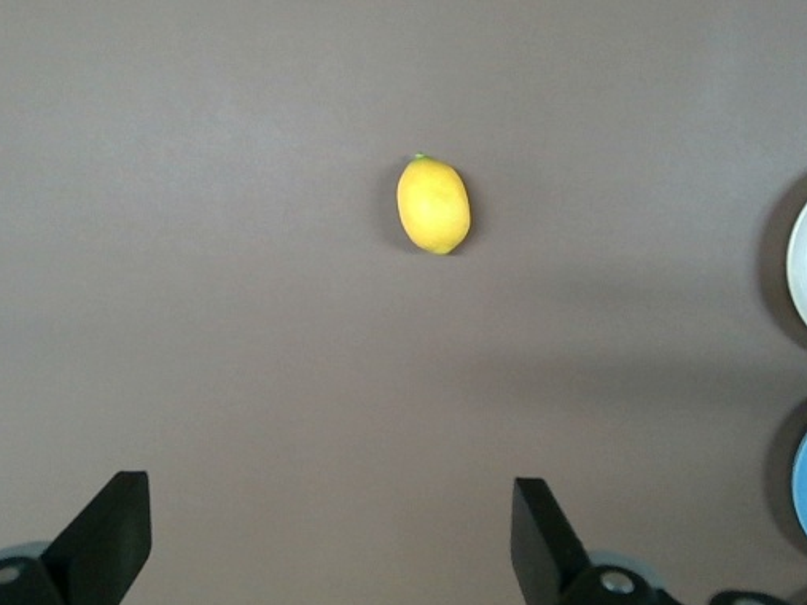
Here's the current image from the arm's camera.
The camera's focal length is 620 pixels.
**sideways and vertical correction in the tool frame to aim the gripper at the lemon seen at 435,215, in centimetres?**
6.5 cm to the right, 8.0 cm up

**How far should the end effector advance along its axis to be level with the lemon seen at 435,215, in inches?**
14.9 in

